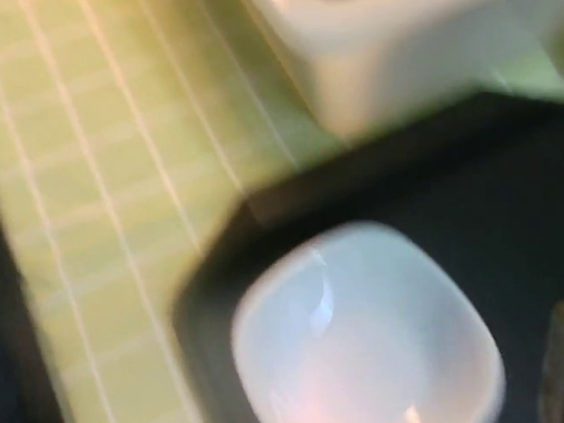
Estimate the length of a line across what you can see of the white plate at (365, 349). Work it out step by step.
Actual span: about 13.7 cm
Edges: (232, 336), (492, 336)
Apparent span = 492 - 232 = 260 px
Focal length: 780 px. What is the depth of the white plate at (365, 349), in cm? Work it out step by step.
Distance from the camera = focal length * actual span / apparent span = 780 * 13.7 / 260 = 41.1 cm
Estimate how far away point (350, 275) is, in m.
0.441
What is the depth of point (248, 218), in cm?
44.5
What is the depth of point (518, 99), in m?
0.475
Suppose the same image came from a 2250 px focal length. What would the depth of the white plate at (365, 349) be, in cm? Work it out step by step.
Distance from the camera = focal length * actual span / apparent span = 2250 * 13.7 / 260 = 118.6 cm
